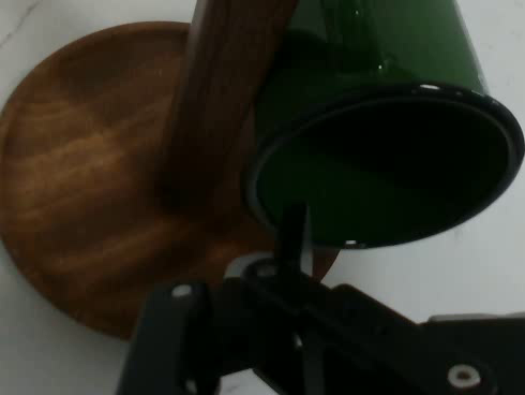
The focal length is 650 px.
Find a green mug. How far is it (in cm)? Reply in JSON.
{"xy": [381, 131], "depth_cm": 26.5}
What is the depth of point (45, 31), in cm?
28.7
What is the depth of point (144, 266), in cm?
25.2
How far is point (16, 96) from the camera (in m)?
0.264
